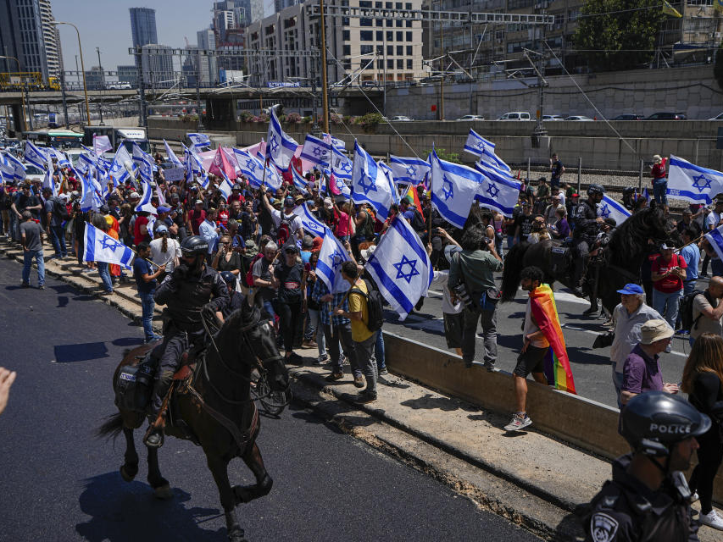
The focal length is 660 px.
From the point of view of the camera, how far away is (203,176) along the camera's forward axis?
1974 centimetres

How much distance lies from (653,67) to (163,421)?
196 feet

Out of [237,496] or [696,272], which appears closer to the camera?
[237,496]

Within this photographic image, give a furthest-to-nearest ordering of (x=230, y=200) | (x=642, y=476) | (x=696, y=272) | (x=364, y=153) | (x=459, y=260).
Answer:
(x=230, y=200) > (x=364, y=153) > (x=696, y=272) > (x=459, y=260) > (x=642, y=476)

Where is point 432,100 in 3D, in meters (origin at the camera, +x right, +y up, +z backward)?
(7.19, 17.25, -66.47)

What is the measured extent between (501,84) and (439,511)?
58.9 metres

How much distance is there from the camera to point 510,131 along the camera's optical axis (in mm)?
39260

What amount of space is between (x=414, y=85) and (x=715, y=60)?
29.7m

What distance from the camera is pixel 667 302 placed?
9.53 m

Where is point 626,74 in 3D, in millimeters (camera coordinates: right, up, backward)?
(21048, 15567, -52284)

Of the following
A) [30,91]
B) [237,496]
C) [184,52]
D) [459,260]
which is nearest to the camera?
[237,496]

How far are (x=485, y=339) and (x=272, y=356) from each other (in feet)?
12.5

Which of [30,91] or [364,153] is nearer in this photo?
[364,153]

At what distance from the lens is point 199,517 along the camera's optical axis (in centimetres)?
577

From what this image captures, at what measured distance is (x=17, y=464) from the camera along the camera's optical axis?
265 inches

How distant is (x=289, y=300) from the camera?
31.2 ft

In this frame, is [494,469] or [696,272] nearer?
[494,469]

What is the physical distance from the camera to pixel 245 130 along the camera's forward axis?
51.4 metres

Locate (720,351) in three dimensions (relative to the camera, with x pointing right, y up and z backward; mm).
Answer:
(2664, -595, -4899)

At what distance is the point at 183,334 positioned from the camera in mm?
6317

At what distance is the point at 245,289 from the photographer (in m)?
11.7

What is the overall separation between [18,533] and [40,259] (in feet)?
35.7

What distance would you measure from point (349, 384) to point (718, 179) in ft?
26.3
